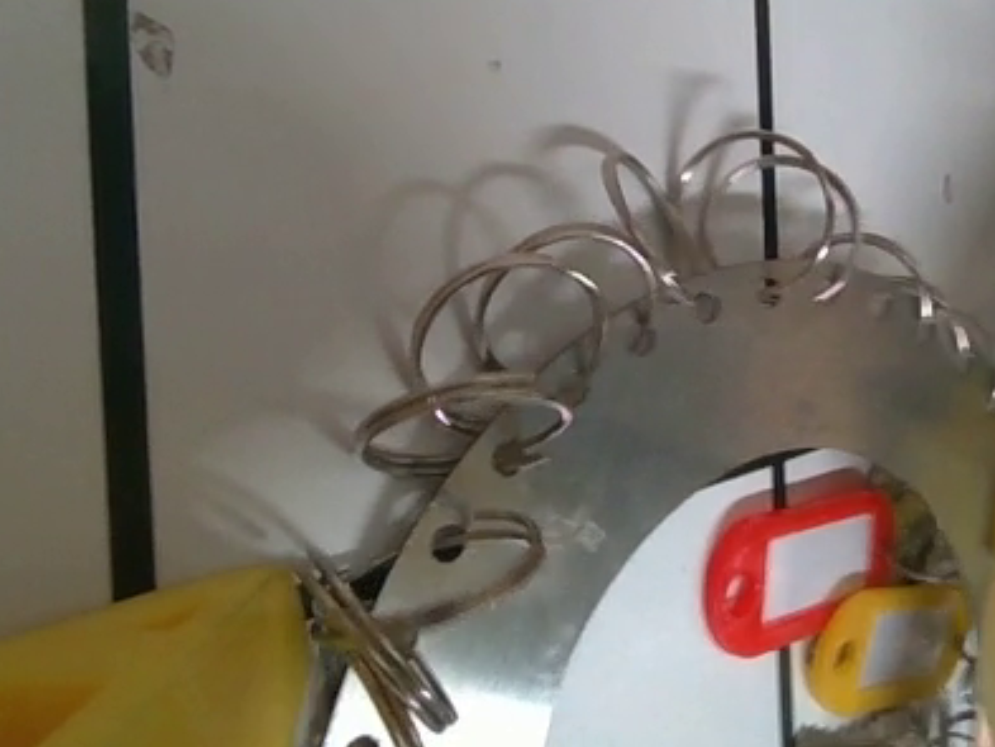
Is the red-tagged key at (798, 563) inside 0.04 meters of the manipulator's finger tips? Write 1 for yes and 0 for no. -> 0
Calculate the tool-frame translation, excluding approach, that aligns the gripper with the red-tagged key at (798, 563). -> You'd move 0.026 meters right and 0.047 meters down.
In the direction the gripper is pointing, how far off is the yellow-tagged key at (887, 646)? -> 0.059 meters or so.
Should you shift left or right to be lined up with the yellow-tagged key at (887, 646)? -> I'd say right.
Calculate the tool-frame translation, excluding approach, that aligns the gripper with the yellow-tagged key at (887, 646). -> It's 0.044 meters right and 0.070 meters down.
